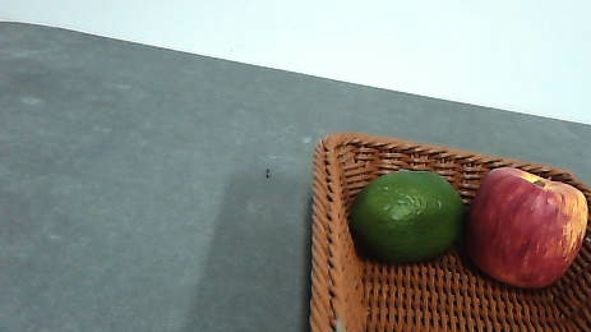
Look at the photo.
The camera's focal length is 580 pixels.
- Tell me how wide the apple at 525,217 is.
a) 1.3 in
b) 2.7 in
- b
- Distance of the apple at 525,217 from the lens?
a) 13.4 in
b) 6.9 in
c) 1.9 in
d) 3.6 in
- a
